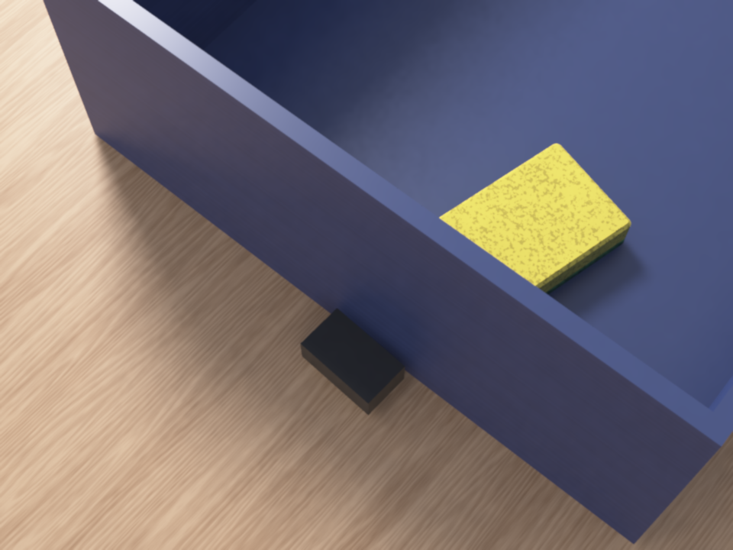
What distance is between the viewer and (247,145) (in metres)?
0.567

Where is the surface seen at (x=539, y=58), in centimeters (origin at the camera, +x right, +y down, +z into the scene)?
(11.0, -13.8, 74.7)

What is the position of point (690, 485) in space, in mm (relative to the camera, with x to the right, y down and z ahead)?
(174, 113, 630)

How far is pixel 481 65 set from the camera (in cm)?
74.5

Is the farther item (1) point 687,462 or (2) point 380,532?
(2) point 380,532

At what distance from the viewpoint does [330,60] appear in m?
0.747

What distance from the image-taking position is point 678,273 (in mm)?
681

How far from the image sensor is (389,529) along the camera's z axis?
619mm

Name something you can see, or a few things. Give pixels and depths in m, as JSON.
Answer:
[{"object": "sponge", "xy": [543, 220], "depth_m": 0.669}]

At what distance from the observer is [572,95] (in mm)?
735

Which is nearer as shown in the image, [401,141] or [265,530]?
[265,530]

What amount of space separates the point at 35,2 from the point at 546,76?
0.337 meters

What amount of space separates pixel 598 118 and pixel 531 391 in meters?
0.240

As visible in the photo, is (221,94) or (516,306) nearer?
(516,306)

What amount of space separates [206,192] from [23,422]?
162 millimetres

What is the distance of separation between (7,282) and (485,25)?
33.9 cm

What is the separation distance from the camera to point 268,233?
2.110 feet

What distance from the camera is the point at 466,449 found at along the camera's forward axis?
63.8cm
